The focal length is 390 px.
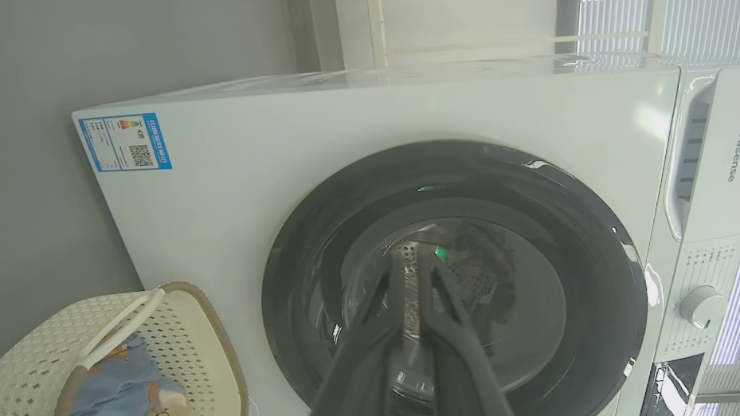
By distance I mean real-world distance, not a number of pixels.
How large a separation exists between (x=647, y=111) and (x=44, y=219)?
2.163 ft

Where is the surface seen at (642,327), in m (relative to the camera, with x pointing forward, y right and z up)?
(0.432, 0.325, -0.144)

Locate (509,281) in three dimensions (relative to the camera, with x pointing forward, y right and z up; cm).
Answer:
(48.9, 18.0, -9.6)

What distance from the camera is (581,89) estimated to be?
14.12 inches

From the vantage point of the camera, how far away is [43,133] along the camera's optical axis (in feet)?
1.53

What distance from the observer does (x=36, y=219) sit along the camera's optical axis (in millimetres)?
459

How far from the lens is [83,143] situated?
0.50 meters

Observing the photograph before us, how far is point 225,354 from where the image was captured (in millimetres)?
584

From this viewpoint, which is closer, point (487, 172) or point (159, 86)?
point (487, 172)

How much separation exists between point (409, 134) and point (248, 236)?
0.24 metres

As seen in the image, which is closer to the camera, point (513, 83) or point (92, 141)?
point (513, 83)

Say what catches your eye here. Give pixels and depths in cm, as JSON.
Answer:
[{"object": "round knob", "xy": [702, 308], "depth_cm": 43.4}]

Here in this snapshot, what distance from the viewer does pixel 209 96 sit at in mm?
446

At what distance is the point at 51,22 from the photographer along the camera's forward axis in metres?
0.47

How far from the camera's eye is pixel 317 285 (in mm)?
492

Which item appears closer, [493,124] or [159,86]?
[493,124]

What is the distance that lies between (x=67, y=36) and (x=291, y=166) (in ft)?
1.06

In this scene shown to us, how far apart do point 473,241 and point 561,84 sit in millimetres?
206
